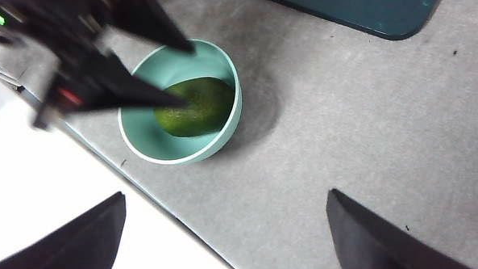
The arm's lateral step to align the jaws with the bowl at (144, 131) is 8 centimetres to the left.
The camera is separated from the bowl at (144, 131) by 35 centimetres.
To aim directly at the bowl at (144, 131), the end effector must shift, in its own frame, down.
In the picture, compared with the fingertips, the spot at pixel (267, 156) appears higher.
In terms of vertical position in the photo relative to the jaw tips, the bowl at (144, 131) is further up.
